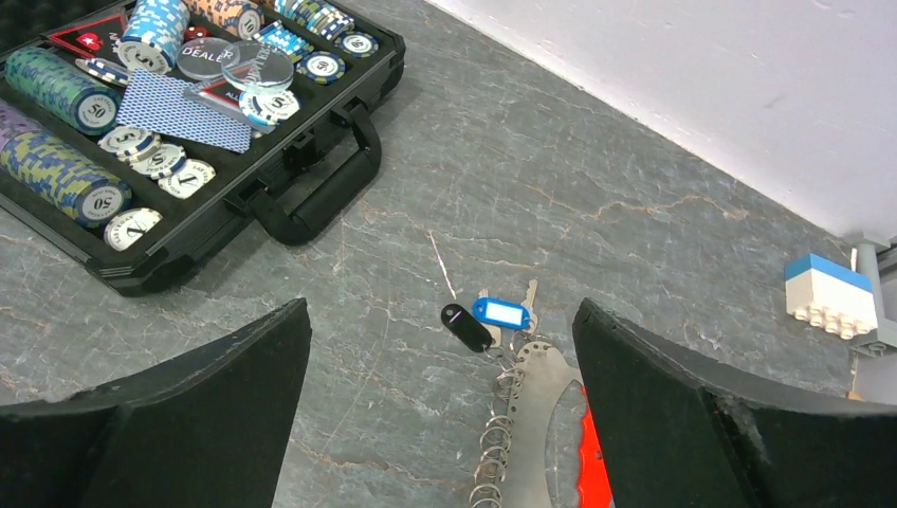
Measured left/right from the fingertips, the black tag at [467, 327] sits 1.8 centimeters to the right.
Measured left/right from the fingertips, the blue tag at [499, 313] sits 4.6 centimeters to the right.
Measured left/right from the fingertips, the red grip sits 10.9 centimeters to the right.
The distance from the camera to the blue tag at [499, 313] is 38.2 centimeters.
